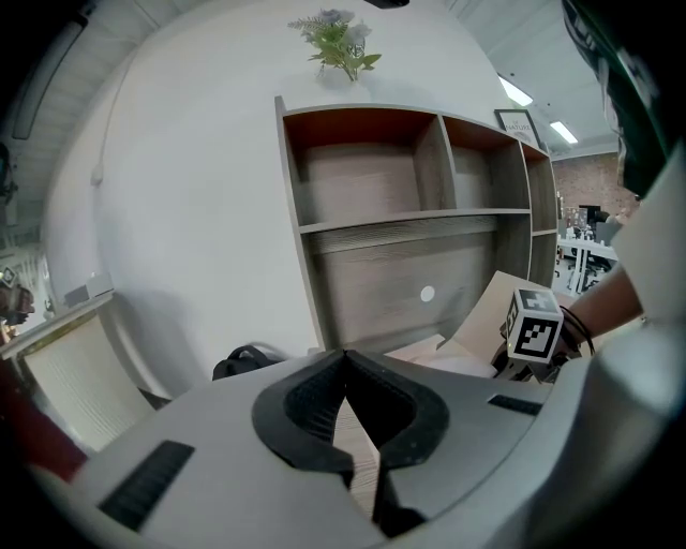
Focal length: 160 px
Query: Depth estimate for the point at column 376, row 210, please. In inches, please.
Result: 14.7 in
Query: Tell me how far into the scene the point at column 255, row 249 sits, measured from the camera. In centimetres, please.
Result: 37.1 cm
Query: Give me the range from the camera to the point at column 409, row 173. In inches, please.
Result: 14.0 in
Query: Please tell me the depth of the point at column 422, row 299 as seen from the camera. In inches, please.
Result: 17.7 in
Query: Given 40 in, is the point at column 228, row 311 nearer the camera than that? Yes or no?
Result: Yes
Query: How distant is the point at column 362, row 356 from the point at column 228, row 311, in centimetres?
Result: 46.4 cm
